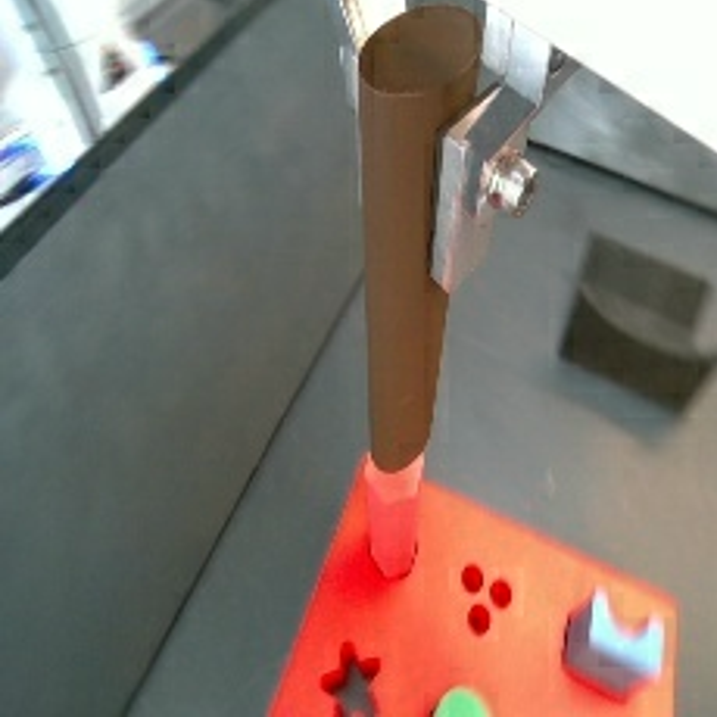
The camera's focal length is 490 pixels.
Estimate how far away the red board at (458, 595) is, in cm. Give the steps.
True size ≈ 23.5 cm
Endpoints: (316, 595), (662, 595)
Size in pixels = 662 − 316 = 346 px
Distance = focal length × true size / size in pixels = 490 × 23.5 / 346 = 33.3 cm
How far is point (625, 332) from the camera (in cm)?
42.1
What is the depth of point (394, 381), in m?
0.183
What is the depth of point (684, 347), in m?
0.475
